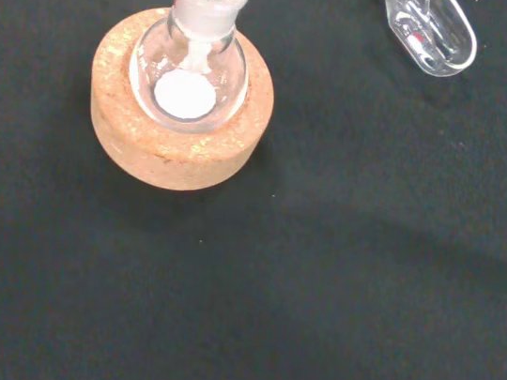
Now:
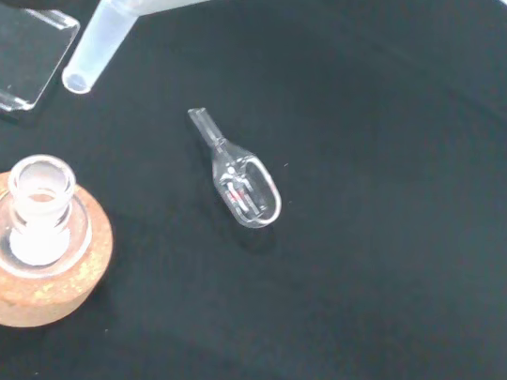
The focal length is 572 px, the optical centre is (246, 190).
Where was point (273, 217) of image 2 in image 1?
[468, 60]
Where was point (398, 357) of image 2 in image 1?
out of view
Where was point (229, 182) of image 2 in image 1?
[408, 22]
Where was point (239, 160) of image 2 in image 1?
out of view
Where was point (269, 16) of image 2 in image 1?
out of view
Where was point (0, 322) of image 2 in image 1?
[156, 184]
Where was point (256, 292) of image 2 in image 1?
[448, 155]
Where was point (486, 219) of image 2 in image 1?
out of view
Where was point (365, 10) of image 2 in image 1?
out of view
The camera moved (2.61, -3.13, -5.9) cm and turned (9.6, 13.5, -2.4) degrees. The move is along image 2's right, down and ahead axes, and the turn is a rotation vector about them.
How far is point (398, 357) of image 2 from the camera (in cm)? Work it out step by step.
Match in image 1: out of view, so can't triangulate
Estimated depth ≈ 42.1 cm
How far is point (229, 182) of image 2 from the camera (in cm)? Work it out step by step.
Match in image 1: (408, 22)
Lens distortion: small
Without the rotation = (408, 22) rotated by (-9.6, -13.5, 2.4) degrees = (270, 130)
Parallax in y = 130 - 182 = -52 px
Pixels from centre = 130 - 190 = -60 px
Depth = (focal length * move down - pixels from centre * move ahead) / parallax = (572 * (-3.13) - (-60) * (-5.9)) / (-52) = (-1790.36 - 354) / (-52) = -2144.36 / (-52) = 41.2 cm
